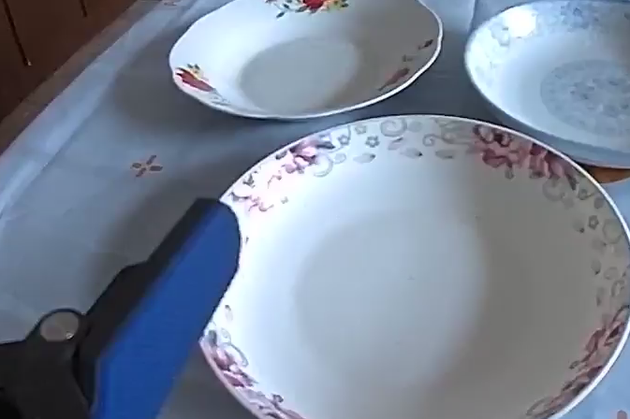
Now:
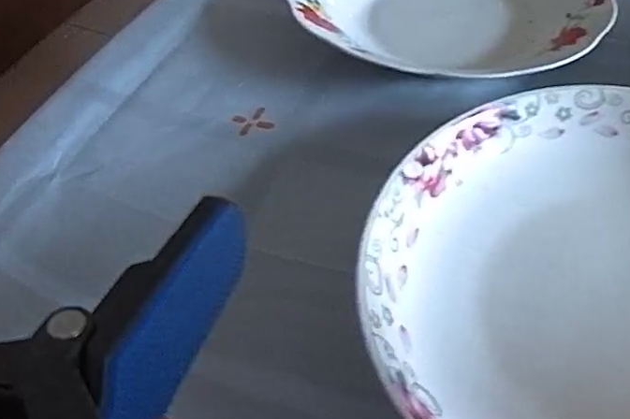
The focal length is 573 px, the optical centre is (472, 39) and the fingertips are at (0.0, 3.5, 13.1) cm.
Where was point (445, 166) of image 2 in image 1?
[270, 187]
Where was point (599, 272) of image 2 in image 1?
[399, 267]
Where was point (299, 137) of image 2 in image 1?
[180, 175]
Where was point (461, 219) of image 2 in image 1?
[284, 229]
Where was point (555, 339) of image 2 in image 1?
[352, 319]
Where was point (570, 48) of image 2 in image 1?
[392, 85]
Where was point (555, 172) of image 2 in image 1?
[367, 189]
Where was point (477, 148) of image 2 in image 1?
[299, 173]
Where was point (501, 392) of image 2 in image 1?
[303, 357]
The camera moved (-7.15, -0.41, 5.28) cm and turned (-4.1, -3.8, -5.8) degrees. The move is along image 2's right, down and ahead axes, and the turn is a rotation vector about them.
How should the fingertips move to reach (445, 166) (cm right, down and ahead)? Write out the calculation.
Match in image 1: (270, 187)
Lens distortion: too large to triangulate
Estimated depth ≈ 20.3 cm
Right of the camera = (x - centre x) · depth / focal length = (445 - 472) · 20.3 / 573 = -1.0 cm
Down from the camera = (y - centre y) · depth / focal length = (166 - 39) · 20.3 / 573 = 4.5 cm
From the fingertips = (right, down, depth) - fingertips = (-1.0, 4.5, 20.3) - (0.0, 3.5, 13.1) = (-1.0, 1.0, 7.2) cm
Between the fingers? no
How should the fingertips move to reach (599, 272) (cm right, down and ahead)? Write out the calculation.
Match in image 1: (399, 267)
Lens distortion: too large to triangulate
Estimated depth ≈ 18.7 cm
Right of the camera ≈ 4.5 cm
Down from the camera ≈ 8.2 cm
From the fingertips = (right, down, depth) - fingertips = (4.5, 8.2, 18.7) - (0.0, 3.5, 13.1) = (4.5, 4.7, 5.6) cm
Between the fingers? no
